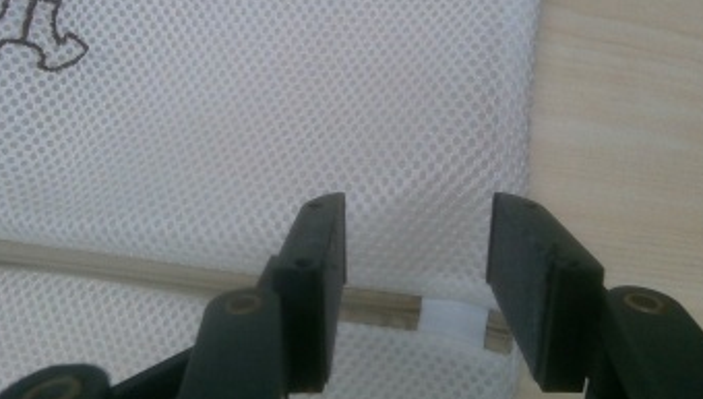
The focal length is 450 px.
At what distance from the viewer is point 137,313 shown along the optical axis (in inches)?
6.94

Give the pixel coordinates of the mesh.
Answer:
(253, 106)

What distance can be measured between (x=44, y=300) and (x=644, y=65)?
0.245m

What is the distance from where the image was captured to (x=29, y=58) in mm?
192

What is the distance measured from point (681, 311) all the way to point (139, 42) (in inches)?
7.83

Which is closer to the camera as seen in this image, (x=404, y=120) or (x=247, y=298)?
(x=247, y=298)

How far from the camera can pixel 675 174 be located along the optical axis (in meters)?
0.153

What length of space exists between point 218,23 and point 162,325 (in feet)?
0.391

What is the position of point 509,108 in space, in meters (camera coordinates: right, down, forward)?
(0.057, -0.032, 0.157)

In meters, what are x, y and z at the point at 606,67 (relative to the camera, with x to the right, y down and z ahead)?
(0.093, -0.048, 0.158)

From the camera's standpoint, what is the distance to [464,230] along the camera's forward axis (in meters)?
0.156

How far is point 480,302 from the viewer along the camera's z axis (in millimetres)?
153

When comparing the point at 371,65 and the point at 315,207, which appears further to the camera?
the point at 371,65

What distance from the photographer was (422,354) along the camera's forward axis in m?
0.153

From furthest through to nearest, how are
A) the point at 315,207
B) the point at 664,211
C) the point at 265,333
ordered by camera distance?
1. the point at 664,211
2. the point at 315,207
3. the point at 265,333

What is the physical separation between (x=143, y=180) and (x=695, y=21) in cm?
21.6

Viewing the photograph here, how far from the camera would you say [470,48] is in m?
0.161

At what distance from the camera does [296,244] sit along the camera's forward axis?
8.4 cm
